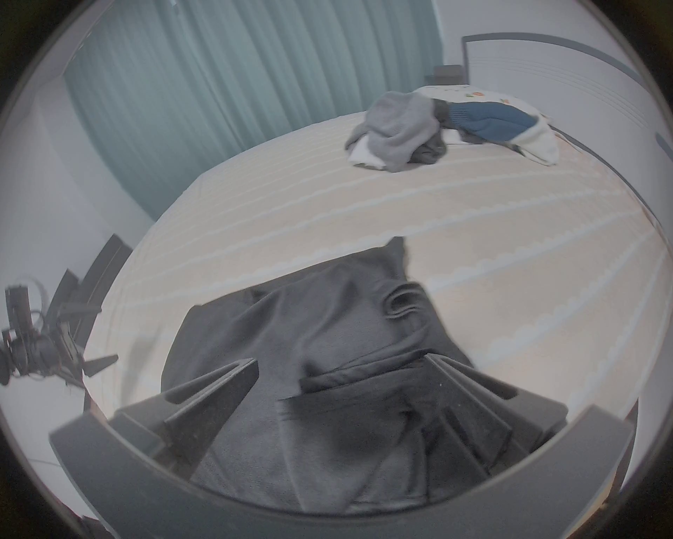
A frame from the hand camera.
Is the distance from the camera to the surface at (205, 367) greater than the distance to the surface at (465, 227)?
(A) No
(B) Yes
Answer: (A)
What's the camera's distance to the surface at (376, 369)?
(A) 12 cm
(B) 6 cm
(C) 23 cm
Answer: (A)
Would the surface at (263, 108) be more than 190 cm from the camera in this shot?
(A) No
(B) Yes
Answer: (A)
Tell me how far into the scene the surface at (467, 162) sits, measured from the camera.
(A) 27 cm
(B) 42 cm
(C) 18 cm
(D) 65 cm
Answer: (A)
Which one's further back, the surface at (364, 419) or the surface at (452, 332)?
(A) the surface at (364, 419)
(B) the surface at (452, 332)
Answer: (B)
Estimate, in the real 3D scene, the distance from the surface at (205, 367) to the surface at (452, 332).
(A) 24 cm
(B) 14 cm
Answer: (A)
